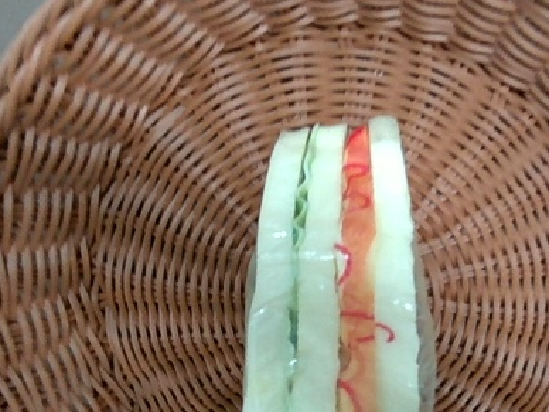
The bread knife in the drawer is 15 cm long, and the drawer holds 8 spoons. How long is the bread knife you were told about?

15 cm

farther from camera: the sandwich at column 334, row 353 or the point at column 531, row 245?

point at column 531, row 245

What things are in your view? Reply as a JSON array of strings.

["wicker basket", "wrapped sandwich"]

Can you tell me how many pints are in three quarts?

There are six pints in three quarts.

What's the camera depth reading for the point at column 403, row 378 in millimetres? Roughly is fine. Digits only.

143

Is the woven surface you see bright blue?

No, it's brown.

Give the depth of the point at column 261, row 106 relative to the camera. Answer in millimetres. Roughly is fine. Digits only.

233

What's the depth to the point at column 188, row 206 in millimetres? Roughly is fine. Digits only.

241

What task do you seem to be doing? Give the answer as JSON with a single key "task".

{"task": "picking up a sandwich from a basket or placing it there"}

